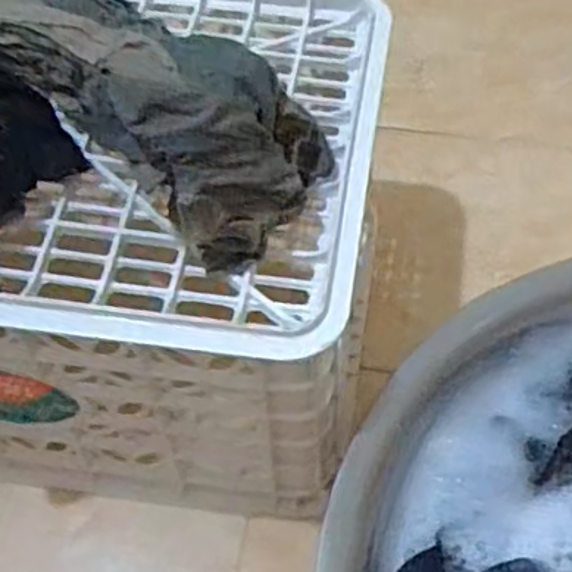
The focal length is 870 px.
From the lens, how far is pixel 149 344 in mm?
531

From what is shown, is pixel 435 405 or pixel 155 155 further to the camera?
pixel 435 405

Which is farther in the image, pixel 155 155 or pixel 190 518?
pixel 190 518

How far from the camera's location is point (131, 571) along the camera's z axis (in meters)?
0.709

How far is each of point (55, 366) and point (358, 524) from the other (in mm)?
228

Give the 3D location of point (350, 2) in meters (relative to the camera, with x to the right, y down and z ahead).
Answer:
(0.052, -0.226, 0.683)

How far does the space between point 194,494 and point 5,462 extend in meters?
0.159

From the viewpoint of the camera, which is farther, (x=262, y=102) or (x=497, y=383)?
(x=497, y=383)

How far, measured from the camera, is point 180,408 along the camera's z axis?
0.609 meters

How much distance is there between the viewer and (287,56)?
0.648m

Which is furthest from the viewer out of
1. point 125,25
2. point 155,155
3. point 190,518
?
point 190,518

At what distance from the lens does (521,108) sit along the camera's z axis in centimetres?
99.2

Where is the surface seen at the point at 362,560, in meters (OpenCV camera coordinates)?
(0.048, 0.171, 0.541)

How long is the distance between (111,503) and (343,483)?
266 mm

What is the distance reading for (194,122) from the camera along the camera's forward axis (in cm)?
48.3

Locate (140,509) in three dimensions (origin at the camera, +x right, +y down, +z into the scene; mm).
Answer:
(-121, 186, 730)

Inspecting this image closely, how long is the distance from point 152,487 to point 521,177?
0.506 meters

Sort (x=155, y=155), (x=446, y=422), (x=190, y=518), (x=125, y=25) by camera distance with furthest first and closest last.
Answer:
(x=190, y=518) → (x=446, y=422) → (x=125, y=25) → (x=155, y=155)

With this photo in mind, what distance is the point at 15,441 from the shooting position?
28.12 inches

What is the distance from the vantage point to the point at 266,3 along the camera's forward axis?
2.287 ft

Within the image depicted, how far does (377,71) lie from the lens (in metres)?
0.622

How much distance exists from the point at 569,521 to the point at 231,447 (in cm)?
25.0

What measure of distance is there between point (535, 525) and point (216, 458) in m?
0.241
